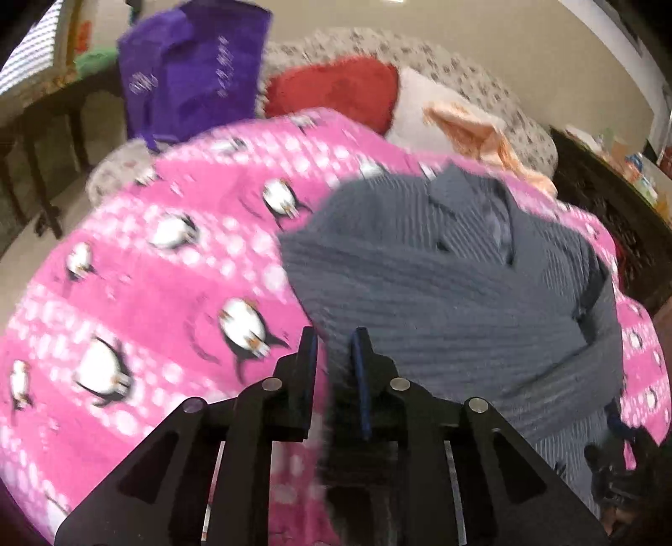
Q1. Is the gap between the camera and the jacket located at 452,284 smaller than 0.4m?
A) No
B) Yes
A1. B) Yes

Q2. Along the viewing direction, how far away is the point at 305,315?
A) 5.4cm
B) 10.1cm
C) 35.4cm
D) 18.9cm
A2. D) 18.9cm

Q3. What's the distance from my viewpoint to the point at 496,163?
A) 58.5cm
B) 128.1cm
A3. A) 58.5cm

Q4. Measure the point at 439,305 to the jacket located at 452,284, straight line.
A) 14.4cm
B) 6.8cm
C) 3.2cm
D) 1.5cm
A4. C) 3.2cm

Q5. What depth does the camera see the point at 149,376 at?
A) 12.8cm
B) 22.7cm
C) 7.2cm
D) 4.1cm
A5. A) 12.8cm

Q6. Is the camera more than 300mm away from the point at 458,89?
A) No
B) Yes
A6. B) Yes

